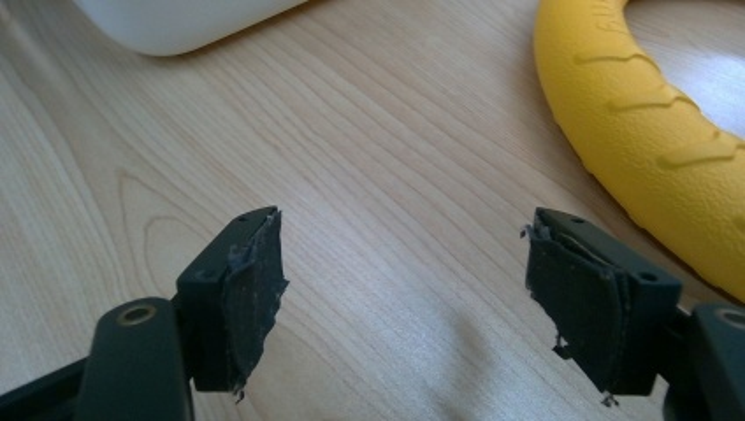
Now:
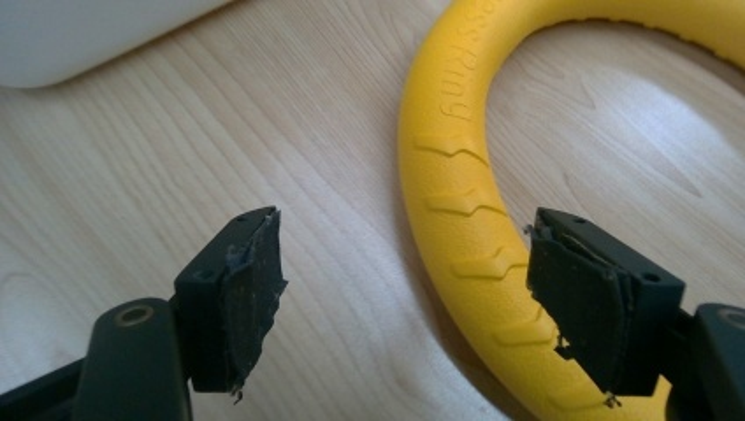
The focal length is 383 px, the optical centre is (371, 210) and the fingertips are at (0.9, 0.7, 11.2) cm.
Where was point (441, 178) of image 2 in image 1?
[623, 80]
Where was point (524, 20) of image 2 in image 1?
out of view
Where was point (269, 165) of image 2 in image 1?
[406, 114]
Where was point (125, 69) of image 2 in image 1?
[248, 43]
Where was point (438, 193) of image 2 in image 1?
[623, 94]
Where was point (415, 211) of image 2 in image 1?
[588, 125]
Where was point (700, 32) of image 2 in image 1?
out of view
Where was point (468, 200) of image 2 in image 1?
[662, 94]
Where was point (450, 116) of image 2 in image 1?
[609, 31]
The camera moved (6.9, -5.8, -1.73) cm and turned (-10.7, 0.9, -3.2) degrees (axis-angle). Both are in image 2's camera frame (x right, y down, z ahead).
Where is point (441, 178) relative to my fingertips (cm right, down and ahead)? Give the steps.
Match in image 1: (623, 80)
Lens distortion: small
Without the rotation = (623, 80) rotated by (10.7, -0.9, 3.2) degrees = (644, 12)
Shift in x = 644 - 441 = 203 px
Pixels from centre = 644 - 371 = 273 px
Depth = (focal length * move right - pixels from centre * move ahead) / shift = (383 * 6.9 - 273 * (-1.73)) / 203 = (2642.7 - (-472.29)) / 203 = 3114.99 / 203 = 15.3 cm
Right of the camera = (x - centre x) * depth / focal length = (441 - 371) * 15.3 / 383 = 2.8 cm
Down from the camera = (y - centre y) * depth / focal length = (178 - 210) * 15.3 / 383 = -1.3 cm
Offset = (right, down, depth) - fingertips = (2.8, -1.3, 15.3) - (0.9, 0.7, 11.2) = (1.9, -2.0, 4.1) cm
Would the fingertips close on that exact spot? no
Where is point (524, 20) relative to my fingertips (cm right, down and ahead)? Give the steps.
Match in image 1: out of view, so can't triangulate
Depth: about 19.9 cm
Right of the camera = (x - centre x) * depth / focal length = (524 - 371) * 19.9 / 383 = 7.9 cm
Down from the camera = (y - centre y) * depth / focal length = (20 - 210) * 19.9 / 383 = -9.9 cm
Offset = (right, down, depth) - fingertips = (7.9, -9.9, 19.9) - (0.9, 0.7, 11.2) = (7.0, -10.6, 8.7) cm
Would the fingertips close on that exact spot? no
